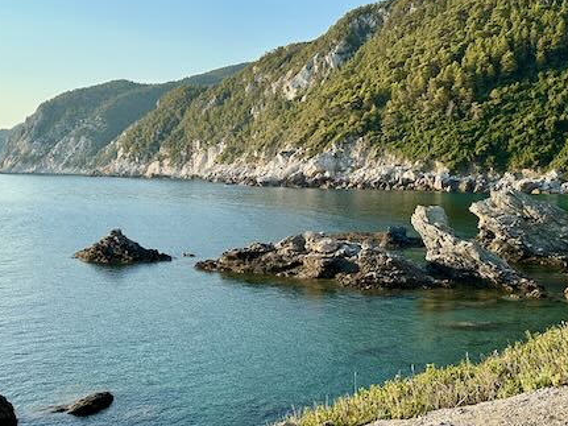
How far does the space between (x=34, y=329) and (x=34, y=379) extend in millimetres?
8877

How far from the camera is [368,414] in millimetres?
16241

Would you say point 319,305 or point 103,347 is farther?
point 319,305

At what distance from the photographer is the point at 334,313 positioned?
132 feet

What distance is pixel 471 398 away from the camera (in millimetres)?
15673

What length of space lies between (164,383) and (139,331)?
9313mm

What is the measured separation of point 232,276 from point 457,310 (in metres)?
19.8

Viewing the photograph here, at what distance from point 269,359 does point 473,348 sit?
9.58 metres

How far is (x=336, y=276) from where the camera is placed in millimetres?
50180

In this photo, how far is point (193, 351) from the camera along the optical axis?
33734mm

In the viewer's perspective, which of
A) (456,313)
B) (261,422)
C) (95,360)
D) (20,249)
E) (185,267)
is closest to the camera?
(261,422)

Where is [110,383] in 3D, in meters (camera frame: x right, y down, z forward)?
(-6.99, 6.88, 29.11)

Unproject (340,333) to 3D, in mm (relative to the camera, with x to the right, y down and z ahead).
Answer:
(3016, 6240, 35963)

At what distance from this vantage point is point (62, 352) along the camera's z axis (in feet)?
112

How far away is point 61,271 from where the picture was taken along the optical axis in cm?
5764

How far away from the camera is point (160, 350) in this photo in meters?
34.1

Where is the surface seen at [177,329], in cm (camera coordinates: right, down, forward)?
(-571, 628, 3842)

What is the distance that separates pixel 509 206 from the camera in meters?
59.2

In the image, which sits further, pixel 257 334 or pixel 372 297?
pixel 372 297

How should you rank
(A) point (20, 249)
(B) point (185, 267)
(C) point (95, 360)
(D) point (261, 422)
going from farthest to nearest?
1. (A) point (20, 249)
2. (B) point (185, 267)
3. (C) point (95, 360)
4. (D) point (261, 422)

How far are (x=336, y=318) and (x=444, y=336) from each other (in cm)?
701

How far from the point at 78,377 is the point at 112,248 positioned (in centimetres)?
3311

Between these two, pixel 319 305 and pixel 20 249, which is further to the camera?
pixel 20 249
